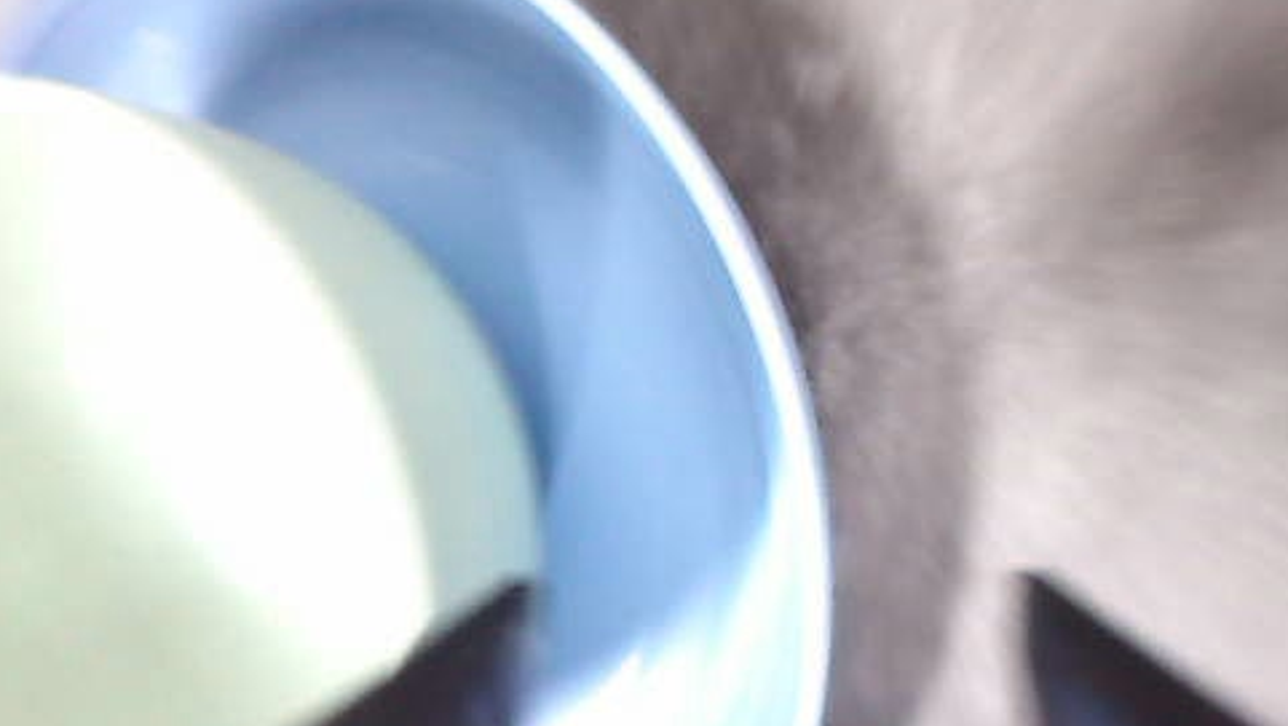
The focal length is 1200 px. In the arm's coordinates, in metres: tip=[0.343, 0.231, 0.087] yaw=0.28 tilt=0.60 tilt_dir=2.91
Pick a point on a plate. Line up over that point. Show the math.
Plate: pixel (657, 381)
Spot straight below the gripper: (975, 505)
Error right in the image ≈ -0.047 m
Error up in the image ≈ 0.015 m
Image right, in the arm's axes = (cos(yaw), sin(yaw)) = (cos(0.28), sin(0.28)) = (0.961, 0.276)
Image up, in the arm's axes = (-sin(yaw), cos(yaw)) = (-0.276, 0.961)
Move = error right × image right + error up × image up = -0.047 × (0.961, 0.276) + 0.015 × (-0.276, 0.961) = (-0.049, 0.001) m
New position = tip + move = (0.343, 0.231) + (-0.049, 0.001) = (0.294, 0.232) m
Distance to move = √((-0.049)² + 0.001²) = 0.049 m
Lined up before moving (within 0.02 m)? 0.049 ≥ 0.02, so no
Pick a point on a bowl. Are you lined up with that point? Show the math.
Bowl: pixel (164, 462)
Spot straight below the gripper: (975, 505)
Error right in the image ≈ -0.119 m
Error up in the image ≈ -0.001 m
Image right, in the arm's axes = (cos(yaw), sin(yaw)) = (cos(0.28), sin(0.28)) = (0.961, 0.276)
Image up, in the arm's axes = (-sin(yaw), cos(yaw)) = (-0.276, 0.961)
Move = error right × image right + error up × image up = -0.119 × (0.961, 0.276) + (-0.001) × (-0.276, 0.961) = (-0.114, -0.034) m
New position = tip + move = (0.343, 0.231) + (-0.114, -0.034) = (0.229, 0.197) m
Distance to move = √((-0.114)² + (-0.034)²) = 0.119 m
Lined up (within 0.02 m)? 0.119 ≥ 0.02, so no
